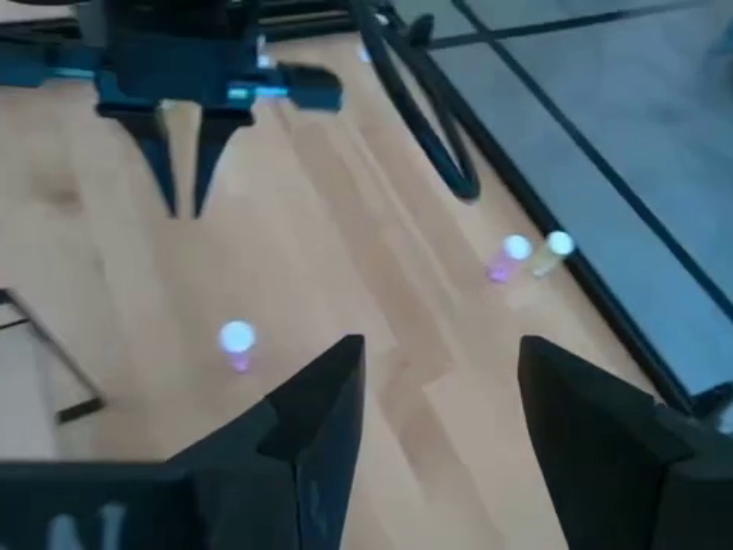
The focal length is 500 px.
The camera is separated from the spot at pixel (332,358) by 9.1 centimeters.
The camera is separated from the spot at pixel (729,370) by 173.2 centimeters.
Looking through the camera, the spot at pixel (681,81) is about 266.6 centimeters away.
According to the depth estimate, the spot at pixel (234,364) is 46.6 centimeters from the camera.
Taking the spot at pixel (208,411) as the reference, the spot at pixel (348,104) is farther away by 23.4 centimeters.
